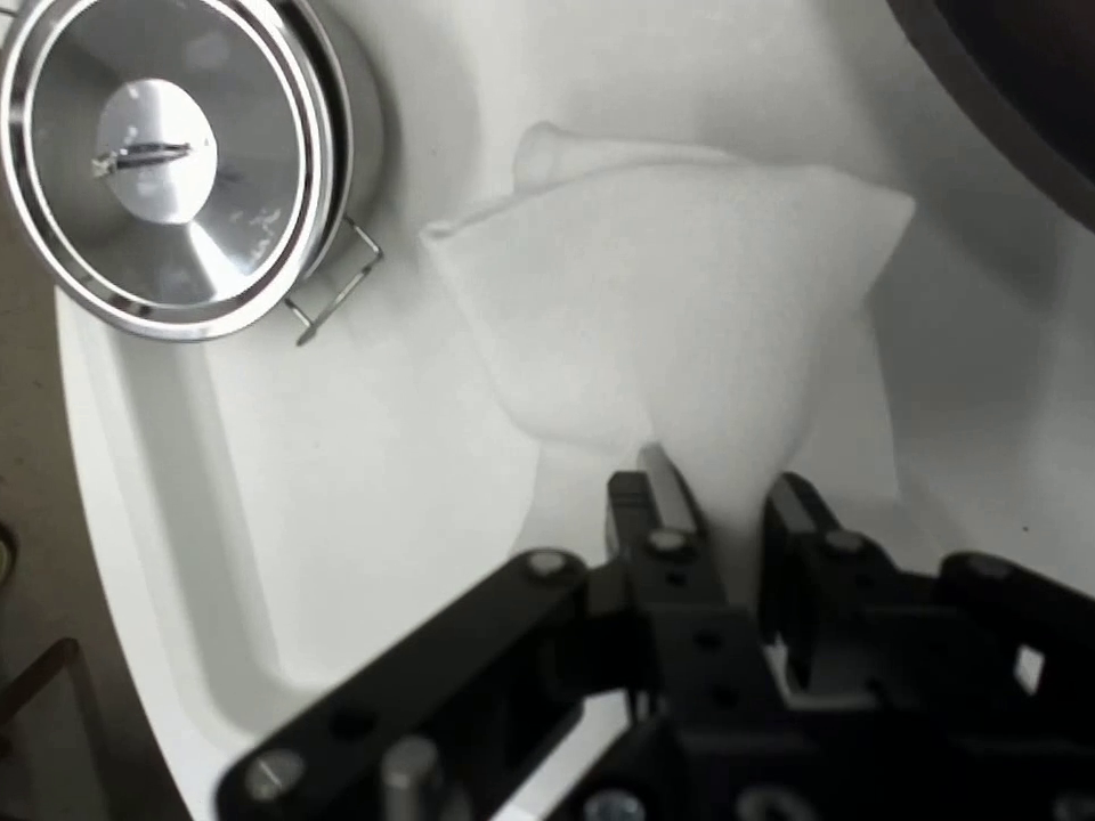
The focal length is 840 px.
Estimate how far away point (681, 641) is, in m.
0.099
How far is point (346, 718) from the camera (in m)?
0.092
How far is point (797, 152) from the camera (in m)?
0.221
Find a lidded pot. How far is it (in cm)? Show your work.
Pixel: (171, 172)
Edges: (3, 170), (378, 170)
Apparent size = 378 - 3 = 375 px
True size ≈ 10.7 cm
Distance from the camera = focal length × true size / apparent size = 840 × 10.7 / 375 = 24.0 cm
